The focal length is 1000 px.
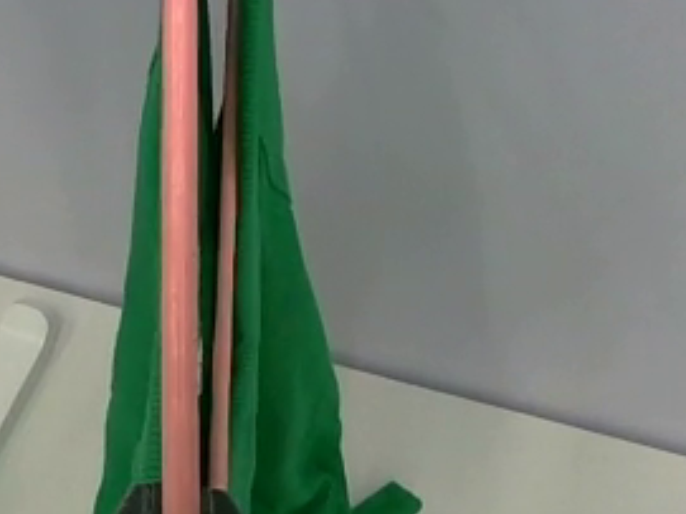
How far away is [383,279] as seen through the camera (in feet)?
1.670

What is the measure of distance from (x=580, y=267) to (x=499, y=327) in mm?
63

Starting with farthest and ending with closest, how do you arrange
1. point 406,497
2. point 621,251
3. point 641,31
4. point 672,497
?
point 672,497 → point 406,497 → point 621,251 → point 641,31

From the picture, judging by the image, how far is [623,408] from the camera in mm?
542

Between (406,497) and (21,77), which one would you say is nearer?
(21,77)

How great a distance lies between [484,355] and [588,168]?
14.5 cm

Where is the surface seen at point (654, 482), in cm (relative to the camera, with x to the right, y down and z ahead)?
(16.4, 12.1, 54.5)

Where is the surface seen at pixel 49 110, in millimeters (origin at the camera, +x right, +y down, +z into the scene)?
(-140, -70, 470)

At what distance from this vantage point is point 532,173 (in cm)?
43.0

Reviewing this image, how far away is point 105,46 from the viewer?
0.432m

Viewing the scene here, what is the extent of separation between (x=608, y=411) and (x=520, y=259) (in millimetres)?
125

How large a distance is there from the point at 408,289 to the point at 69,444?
19.9cm

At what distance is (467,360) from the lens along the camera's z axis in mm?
545

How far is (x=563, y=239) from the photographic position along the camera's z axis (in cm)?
45.7

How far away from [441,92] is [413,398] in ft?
0.688

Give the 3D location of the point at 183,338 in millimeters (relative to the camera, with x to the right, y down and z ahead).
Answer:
(-20, 10, 125)

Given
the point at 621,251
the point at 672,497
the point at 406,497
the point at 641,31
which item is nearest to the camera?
the point at 641,31

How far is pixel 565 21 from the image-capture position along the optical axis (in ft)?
1.222

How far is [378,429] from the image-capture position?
0.548m

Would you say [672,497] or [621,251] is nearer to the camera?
[621,251]

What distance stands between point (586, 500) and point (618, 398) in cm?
5.6

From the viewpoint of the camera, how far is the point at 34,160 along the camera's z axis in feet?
1.645
